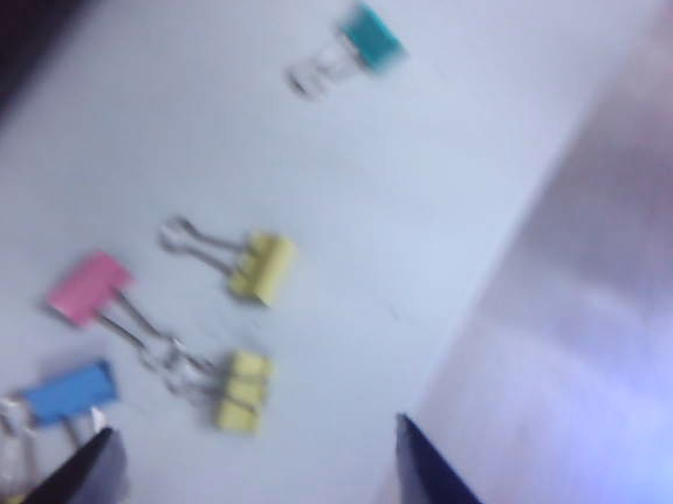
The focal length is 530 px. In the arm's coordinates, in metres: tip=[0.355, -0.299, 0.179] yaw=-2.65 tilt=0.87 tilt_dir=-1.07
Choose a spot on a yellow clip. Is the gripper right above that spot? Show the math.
Yellow clip: pixel (240, 411)
Going straight down, the gripper lands at: (282, 432)
Gap right in the image ≈ -0.015 m
Gap up in the image ≈ 0.007 m
Image right, in the arm's axes = (cos(yaw), sin(yaw)) = (cos(-2.65), sin(-2.65)) = (-0.882, -0.472)
Image up, in the arm's axes = (-sin(yaw), cos(yaw)) = (0.472, -0.882)
Move = gap right · image right + gap up · image up = -0.015 · (-0.882, -0.472) + 0.007 · (0.472, -0.882) = (0.017, 0.001) m
Goal = tip + move = (0.355, -0.299) + (0.017, 0.001) = (0.372, -0.298) m
Distance to move = √(0.017² + 0.001²) = 0.017 m
Lined up (within 0.02 m)? 0.017 < 0.02, so yes
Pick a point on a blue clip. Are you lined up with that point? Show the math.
Blue clip: pixel (68, 395)
Going straight down, the gripper lands at: (282, 432)
Gap right in the image ≈ -0.072 m
Gap up in the image ≈ 0.010 m
Image right, in the arm's axes = (cos(yaw), sin(yaw)) = (cos(-2.65), sin(-2.65)) = (-0.882, -0.472)
Image up, in the arm's axes = (-sin(yaw), cos(yaw)) = (0.472, -0.882)
Move = gap right · image right + gap up · image up = -0.072 · (-0.882, -0.472) + 0.010 · (0.472, -0.882) = (0.068, 0.025) m
Goal = tip + move = (0.355, -0.299) + (0.068, 0.025) = (0.423, -0.274) m
Distance to move = √(0.068² + 0.025²) = 0.072 m
Lined up (within 0.02 m)? 0.072 ≥ 0.02, so no
